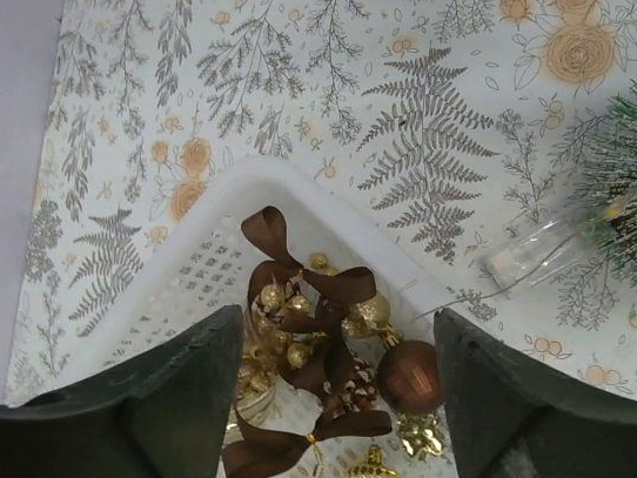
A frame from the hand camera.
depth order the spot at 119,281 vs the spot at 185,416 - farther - the spot at 119,281
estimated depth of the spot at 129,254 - 16 in
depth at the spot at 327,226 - 10 in
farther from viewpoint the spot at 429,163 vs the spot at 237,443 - the spot at 429,163
